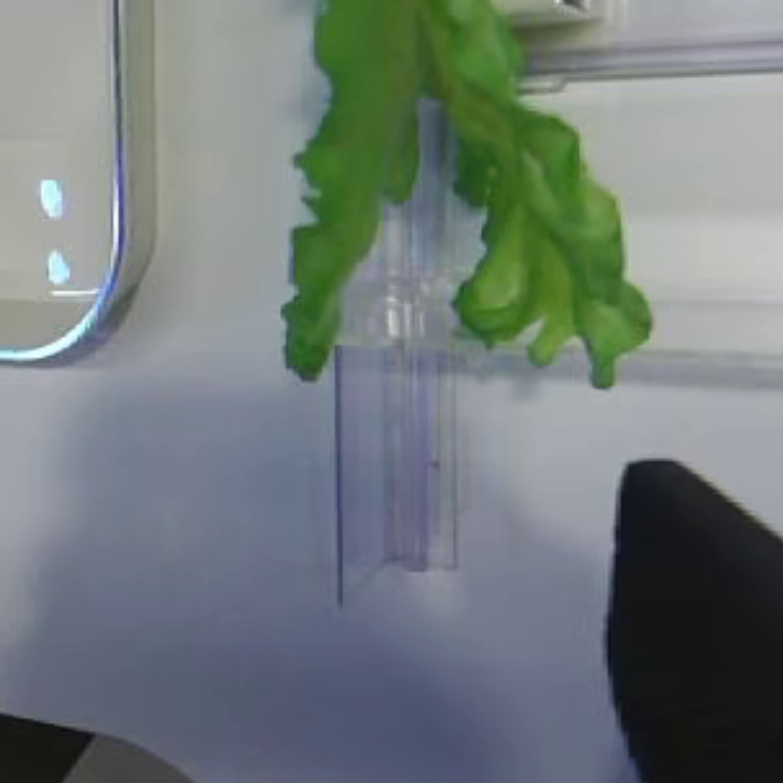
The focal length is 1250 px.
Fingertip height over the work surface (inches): 5.5
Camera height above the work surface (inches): 9.7
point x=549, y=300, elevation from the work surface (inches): 2.3
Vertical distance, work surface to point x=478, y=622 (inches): 0.0
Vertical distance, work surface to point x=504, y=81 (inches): 4.2
